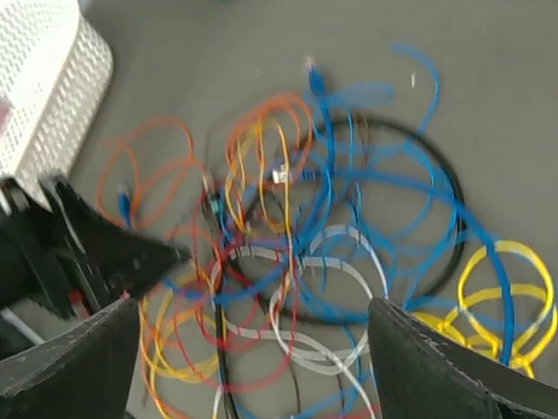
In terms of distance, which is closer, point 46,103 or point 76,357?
point 76,357

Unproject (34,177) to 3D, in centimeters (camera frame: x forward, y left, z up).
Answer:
(55.3, 28.9, 3.8)

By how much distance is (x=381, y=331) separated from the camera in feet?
0.43

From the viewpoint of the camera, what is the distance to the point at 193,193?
1.663 feet

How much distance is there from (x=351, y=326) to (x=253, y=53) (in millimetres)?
311

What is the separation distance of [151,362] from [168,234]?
0.13 metres

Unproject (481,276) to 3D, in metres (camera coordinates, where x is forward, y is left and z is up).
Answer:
(0.356, -0.151, -0.051)

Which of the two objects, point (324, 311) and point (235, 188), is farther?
point (235, 188)

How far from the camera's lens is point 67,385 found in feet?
0.29

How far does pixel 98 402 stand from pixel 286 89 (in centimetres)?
42.3

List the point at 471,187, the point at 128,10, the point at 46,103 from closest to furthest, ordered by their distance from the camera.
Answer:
the point at 471,187 → the point at 46,103 → the point at 128,10

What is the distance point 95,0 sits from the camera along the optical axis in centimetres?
69.5

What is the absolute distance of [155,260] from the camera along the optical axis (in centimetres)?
32.9

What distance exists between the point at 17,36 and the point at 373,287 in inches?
24.77

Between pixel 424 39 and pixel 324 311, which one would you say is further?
pixel 424 39

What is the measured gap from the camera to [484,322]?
1.130 feet

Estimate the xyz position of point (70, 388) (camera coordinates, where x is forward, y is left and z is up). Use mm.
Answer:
(90, 41, -35)

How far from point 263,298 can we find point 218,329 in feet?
0.17

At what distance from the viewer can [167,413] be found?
441 mm

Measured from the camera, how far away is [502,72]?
0.40 m

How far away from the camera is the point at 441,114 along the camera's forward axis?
410 mm

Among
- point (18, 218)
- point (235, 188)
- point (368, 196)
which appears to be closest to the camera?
point (18, 218)

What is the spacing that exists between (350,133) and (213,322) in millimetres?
218
